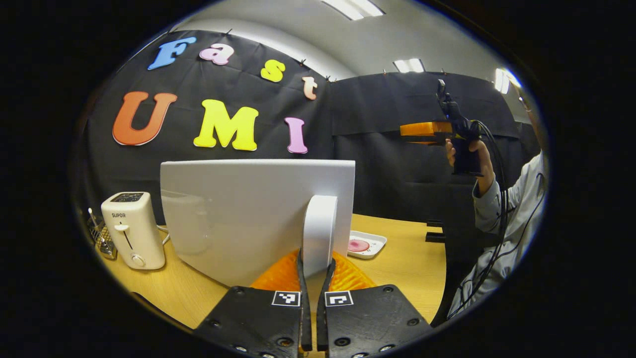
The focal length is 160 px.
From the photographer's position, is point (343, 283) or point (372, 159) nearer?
point (343, 283)

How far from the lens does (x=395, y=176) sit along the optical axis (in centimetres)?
99.5

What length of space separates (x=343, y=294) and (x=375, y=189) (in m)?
1.100

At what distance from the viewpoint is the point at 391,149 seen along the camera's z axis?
991 mm

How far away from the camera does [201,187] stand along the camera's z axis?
144 mm

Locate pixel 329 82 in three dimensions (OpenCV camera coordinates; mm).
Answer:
(127, -1082, 1227)

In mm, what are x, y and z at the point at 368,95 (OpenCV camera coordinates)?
(420, -783, 1029)

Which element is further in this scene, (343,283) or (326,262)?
(326,262)

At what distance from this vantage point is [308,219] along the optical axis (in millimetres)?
107

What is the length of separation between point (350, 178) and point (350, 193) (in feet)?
0.045

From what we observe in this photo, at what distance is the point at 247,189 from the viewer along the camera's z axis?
135 mm

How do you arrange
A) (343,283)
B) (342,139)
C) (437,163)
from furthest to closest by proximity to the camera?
(342,139) > (437,163) > (343,283)

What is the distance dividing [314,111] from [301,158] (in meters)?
0.455

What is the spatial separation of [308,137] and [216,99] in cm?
66.9

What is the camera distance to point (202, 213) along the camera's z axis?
14.7 cm

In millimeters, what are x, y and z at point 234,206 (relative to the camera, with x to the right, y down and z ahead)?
(-80, 26, 139)

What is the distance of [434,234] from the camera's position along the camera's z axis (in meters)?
0.381

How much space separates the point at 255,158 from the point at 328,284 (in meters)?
0.786

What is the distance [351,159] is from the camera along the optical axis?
115.9 cm

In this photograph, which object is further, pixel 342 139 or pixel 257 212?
pixel 342 139

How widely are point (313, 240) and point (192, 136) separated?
28.10 inches

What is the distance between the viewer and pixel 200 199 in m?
0.145

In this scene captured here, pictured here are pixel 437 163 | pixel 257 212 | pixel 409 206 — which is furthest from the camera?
pixel 409 206
